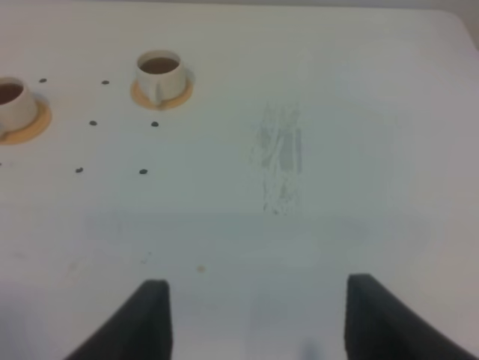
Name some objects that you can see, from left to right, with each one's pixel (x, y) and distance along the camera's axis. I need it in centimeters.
- white cup: [18, 106], 48.2 cm
- round wooden coaster: [43, 120], 51.6 cm
- round wooden coaster: [136, 94], 54.3 cm
- white cup: [158, 88], 51.4 cm

